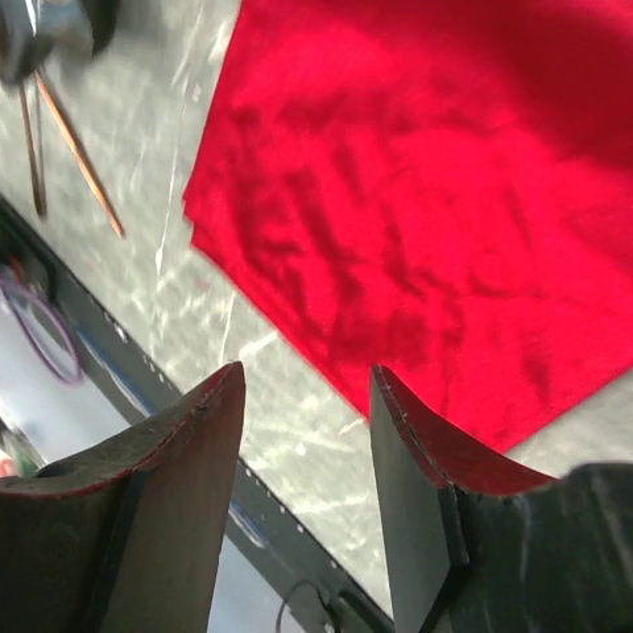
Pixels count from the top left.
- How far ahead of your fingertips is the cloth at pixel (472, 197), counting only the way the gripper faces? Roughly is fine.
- 0.09 meters.
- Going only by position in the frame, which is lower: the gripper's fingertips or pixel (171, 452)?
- Pixel (171, 452).
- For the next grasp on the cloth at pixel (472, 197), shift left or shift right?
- Right.
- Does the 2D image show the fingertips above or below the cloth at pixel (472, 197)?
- Below.
